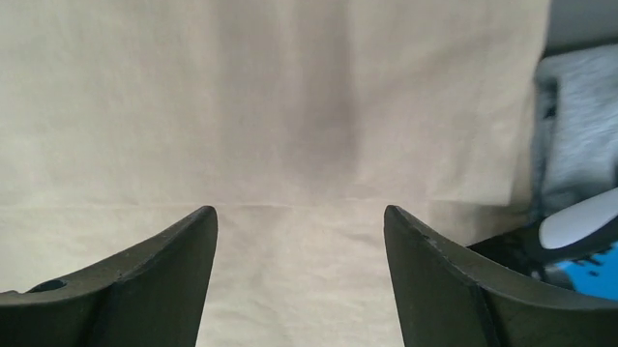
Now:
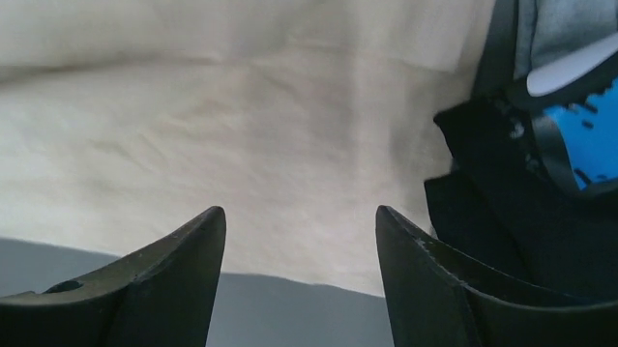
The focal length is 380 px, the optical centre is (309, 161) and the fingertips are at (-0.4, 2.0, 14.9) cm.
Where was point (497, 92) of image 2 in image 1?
[515, 241]
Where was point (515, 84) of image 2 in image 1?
[529, 233]
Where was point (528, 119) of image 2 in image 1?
[542, 269]
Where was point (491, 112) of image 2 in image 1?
[510, 259]
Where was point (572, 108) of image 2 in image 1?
[579, 262]
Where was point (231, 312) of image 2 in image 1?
out of view
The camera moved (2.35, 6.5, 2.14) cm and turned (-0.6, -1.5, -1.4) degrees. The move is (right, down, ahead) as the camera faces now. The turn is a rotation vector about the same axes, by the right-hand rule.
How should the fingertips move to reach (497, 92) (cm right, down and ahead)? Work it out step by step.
Match in image 1: (515, 241)
Lens distortion: small
Without the rotation = (515, 241) rotated by (0.6, 1.5, 1.4) degrees = (526, 243)
Disparity in y = 243 − 92 = 151 px
Pixels from centre = 243 − 161 = 82 px
Depth = (focal length × move down − pixels from centre × move ahead) ÷ disparity = (380 × 6.5 − 82 × 2.14) ÷ 151 = (2470 − 175.48) ÷ 151 = 2294.52 ÷ 151 = 15.2 cm
Right of the camera = (x − centre x) × depth ÷ focal length = (497 − 309) × 15.2 ÷ 380 = 7.5 cm
Down from the camera = (y − centre y) × depth ÷ focal length = (92 − 161) × 15.2 ÷ 380 = -2.8 cm
Offset = (right, down, depth) − fingertips = (7.5, -2.8, 15.2) − (-0.4, 2.0, 14.9) = (7.9, -4.8, 0.3) cm
Would the fingertips close on that exact spot? no
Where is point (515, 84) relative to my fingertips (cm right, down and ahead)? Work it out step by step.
Match in image 1: (529, 233)
Lens distortion: small
Without the rotation = (529, 233) rotated by (0.6, 1.5, 1.4) degrees = (540, 236)
Disparity in y = 236 − 84 = 152 px
Pixels from centre = 236 − 161 = 75 px
Depth = (focal length × move down − pixels from centre × move ahead) ÷ disparity = (380 × 6.5 − 75 × 2.14) ÷ 152 = (2470 − 160.5) ÷ 152 = 2309.5 ÷ 152 = 15.2 cm
Right of the camera ≈ 8.4 cm
Down from the camera ≈ -3.1 cm
Offset = (right, down, depth) − fingertips = (8.4, -3.1, 15.2) − (-0.4, 2.0, 14.9) = (8.8, -5.1, 0.3) cm
Would the fingertips close on that exact spot? no
